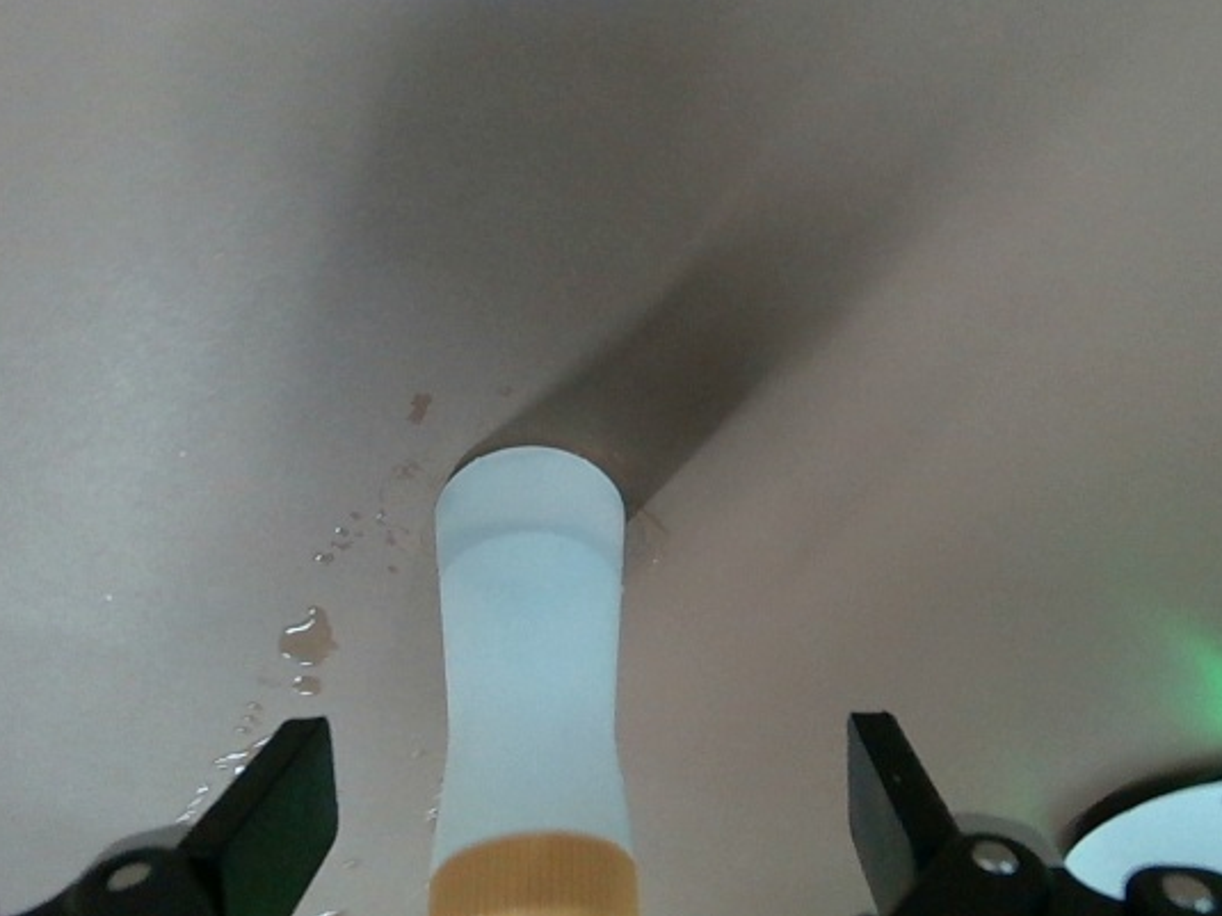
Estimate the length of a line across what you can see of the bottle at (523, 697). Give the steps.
Real span ≈ 5.0 cm
Endpoints: (446, 697), (615, 697)
Span in pixels = 615 − 446 = 169 px
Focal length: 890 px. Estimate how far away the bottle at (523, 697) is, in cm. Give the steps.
Depth = focal length × real span / span in pixels = 890 × 5.0 / 169 = 26.3 cm
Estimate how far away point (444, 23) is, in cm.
23.1
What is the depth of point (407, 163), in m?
0.253
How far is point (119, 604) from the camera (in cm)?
35.1
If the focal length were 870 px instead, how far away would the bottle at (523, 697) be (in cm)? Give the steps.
Depth = focal length × real span / span in pixels = 870 × 5.0 / 169 = 25.7 cm
